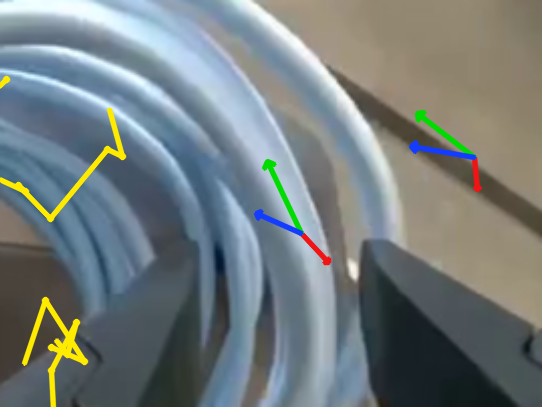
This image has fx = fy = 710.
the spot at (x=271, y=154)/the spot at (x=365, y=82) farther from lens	The spot at (x=365, y=82).
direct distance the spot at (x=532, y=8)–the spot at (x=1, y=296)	2.19 m.
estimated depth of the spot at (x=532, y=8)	2.15 m.
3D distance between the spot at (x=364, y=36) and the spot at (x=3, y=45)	1.80 m.
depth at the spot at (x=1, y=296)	0.24 m.
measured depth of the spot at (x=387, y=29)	1.90 m.
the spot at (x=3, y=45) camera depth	0.13 m.
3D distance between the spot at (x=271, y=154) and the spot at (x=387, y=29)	1.84 m.
